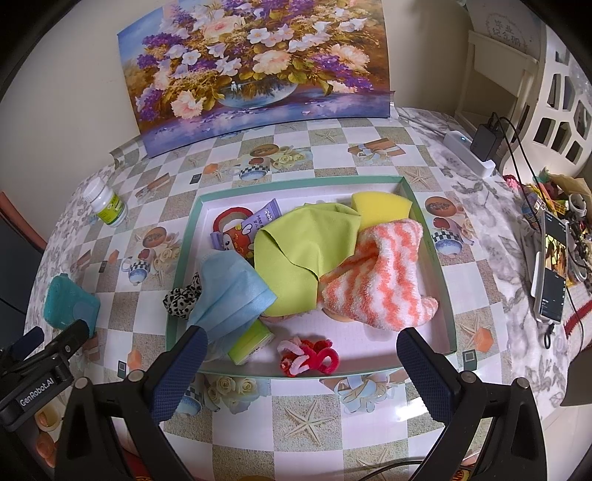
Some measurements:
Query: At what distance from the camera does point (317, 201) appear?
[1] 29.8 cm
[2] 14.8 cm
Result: 1
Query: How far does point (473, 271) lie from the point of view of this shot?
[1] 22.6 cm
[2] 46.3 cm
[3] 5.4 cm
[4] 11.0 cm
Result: 1
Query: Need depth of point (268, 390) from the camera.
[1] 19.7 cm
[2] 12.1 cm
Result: 1
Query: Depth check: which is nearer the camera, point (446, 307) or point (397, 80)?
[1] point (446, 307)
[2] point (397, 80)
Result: 1
